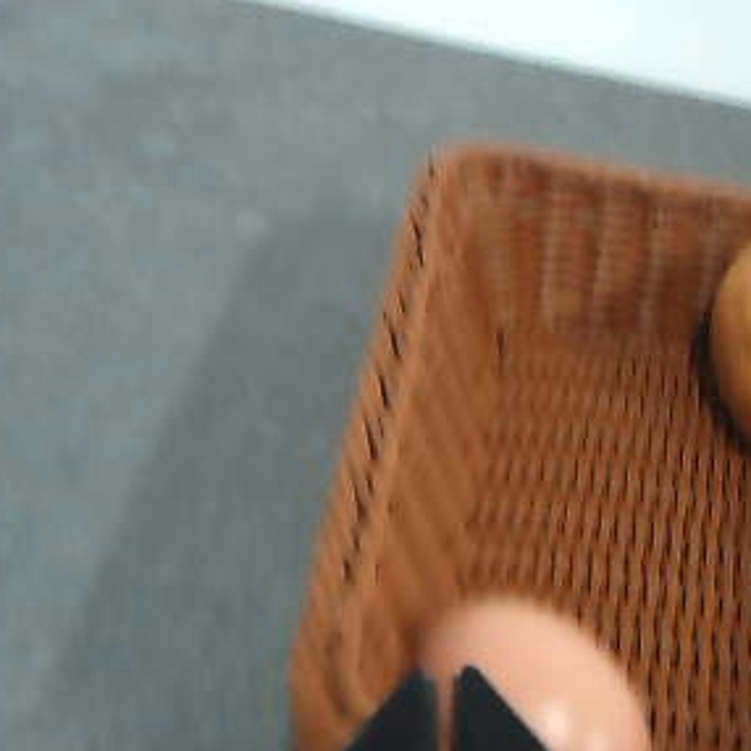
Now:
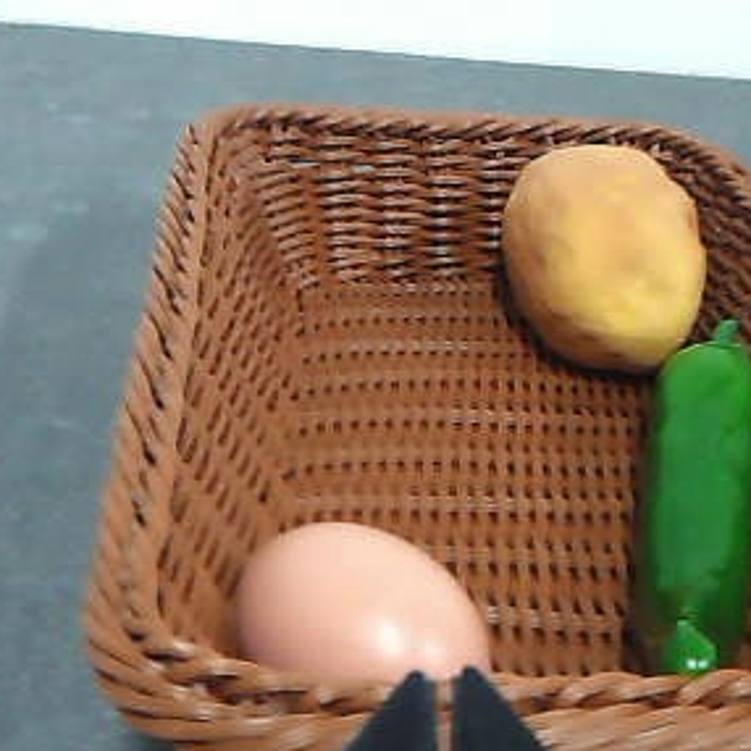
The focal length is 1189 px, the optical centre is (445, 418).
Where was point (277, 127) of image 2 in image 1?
[509, 167]
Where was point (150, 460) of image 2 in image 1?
[361, 513]
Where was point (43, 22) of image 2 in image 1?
[290, 3]
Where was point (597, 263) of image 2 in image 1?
out of view
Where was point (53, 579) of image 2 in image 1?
[241, 583]
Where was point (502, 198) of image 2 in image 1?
[717, 263]
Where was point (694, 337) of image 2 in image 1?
out of view
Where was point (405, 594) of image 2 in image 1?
[579, 688]
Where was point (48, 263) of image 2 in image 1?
[269, 258]
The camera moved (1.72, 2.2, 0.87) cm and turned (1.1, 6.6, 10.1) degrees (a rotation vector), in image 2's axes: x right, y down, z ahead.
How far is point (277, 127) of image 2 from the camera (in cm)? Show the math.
Same point in image 1: (509, 167)
Lens distortion: small
Corrected for the turn = (509, 167) rotated by (-1.1, -6.6, -10.1) degrees = (330, 195)
Parallax in y = 195 - 127 = 68 px
Pixels from centre = 195 - 418 = -223 px
Depth = (focal length · move down - pixels from centre · move ahead) / parallax = (1189 · 2.2 - (-223) · 0.87) / 68 = (2615.8 - (-194.01)) / 68 = 2809.81 / 68 = 41.3 cm
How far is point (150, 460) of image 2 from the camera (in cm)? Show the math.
Same point in image 1: (361, 513)
Lens distortion: small
Corrected for the turn = (361, 513) rotated by (-1.1, -6.6, -10.1) degrees = (242, 563)
Parallax in y = 563 - 460 = 103 px
Pixels from centre = 563 - 418 = 145 px
Depth = (focal length · move down - pixels from centre · move ahead) / parallax = (1189 · 2.2 - 145 · 0.87) / 103 = (2615.8 - 126.15) / 103 = 2489.65 / 103 = 24.2 cm
